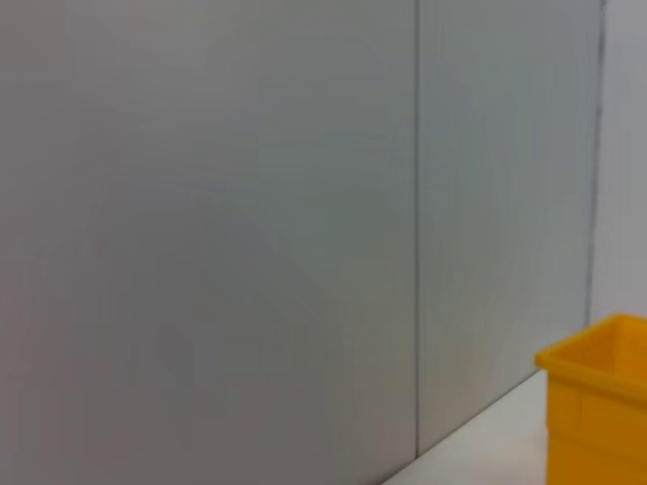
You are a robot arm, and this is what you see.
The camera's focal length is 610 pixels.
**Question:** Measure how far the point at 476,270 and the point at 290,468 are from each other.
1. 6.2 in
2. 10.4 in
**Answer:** 2.

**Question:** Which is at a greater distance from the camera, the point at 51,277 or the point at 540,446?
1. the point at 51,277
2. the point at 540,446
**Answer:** 2.

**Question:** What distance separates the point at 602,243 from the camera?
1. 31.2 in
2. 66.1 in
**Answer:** 1.

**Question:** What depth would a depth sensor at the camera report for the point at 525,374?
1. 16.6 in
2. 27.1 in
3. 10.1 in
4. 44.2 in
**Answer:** 2.

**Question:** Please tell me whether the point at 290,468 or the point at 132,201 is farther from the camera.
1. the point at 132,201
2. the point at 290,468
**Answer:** 2.

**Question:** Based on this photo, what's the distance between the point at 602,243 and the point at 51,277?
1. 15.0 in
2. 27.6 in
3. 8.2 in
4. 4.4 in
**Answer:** 2.

